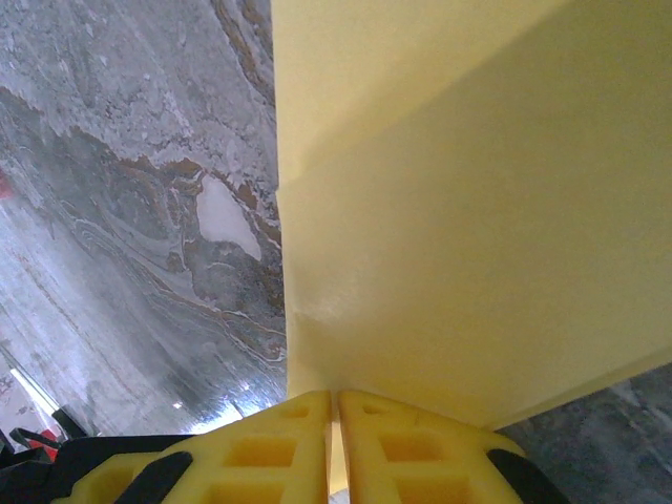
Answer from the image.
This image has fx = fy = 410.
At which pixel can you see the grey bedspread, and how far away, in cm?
I can't see the grey bedspread here.
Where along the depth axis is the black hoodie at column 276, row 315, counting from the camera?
No black hoodie in view, so I can't say.
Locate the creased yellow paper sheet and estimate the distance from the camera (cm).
column 473, row 210, 5 cm
